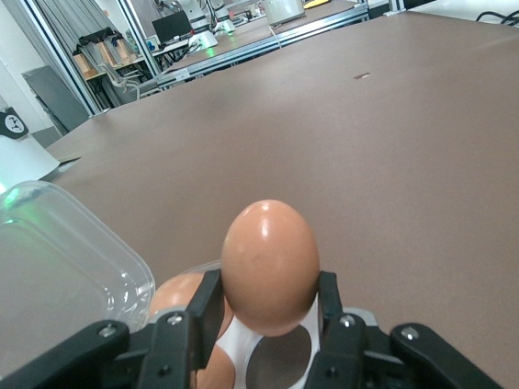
1. Any idea how wide the brown egg seen at (270, 267) is?
Roughly 0.041 meters.
2. Say the depth of the brown egg seen at (270, 267).
It's about 0.139 meters away.
